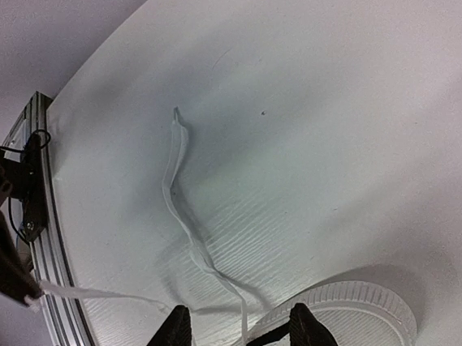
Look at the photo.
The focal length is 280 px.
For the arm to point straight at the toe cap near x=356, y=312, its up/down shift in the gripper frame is 2.3 in down.
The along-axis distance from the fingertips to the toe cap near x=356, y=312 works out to 1.4 in.
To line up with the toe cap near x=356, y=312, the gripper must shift right.
